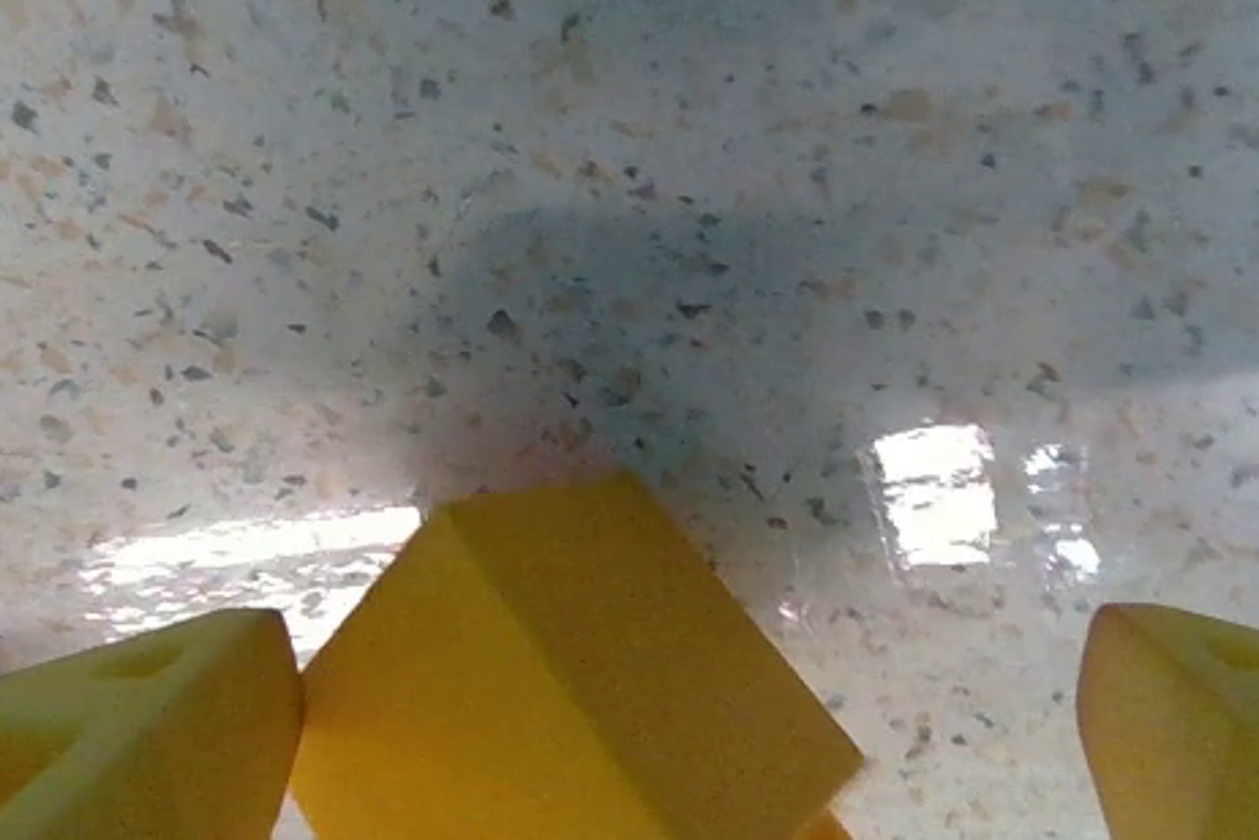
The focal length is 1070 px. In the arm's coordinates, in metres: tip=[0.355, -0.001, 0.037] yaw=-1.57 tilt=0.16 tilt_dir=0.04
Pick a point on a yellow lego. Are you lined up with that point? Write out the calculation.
Yellow lego: pixel (532, 661)
Where the gripper would land: (687, 661)
Gap right in the image ≈ -0.013 m
Gap up in the image ≈ 0.005 m
Image right, in the arm's axes = (cos(yaw), sin(yaw)) = (cos(-1.57), sin(-1.57)) = (0.001, -1.000)
Image up, in the arm's axes = (-sin(yaw), cos(yaw)) = (1.000, 0.001)
Move = gap right · image right + gap up · image up = -0.013 · (0.001, -1.000) + 0.005 · (1.000, 0.001) = (0.005, 0.013) m
New position = tip + move = (0.355, -0.001) + (0.005, 0.013) = (0.360, 0.012) m
Length of the move = √(0.005² + 0.013²) = 0.014 m
Lined up (within 0.02 m)? 0.014 < 0.02, so yes
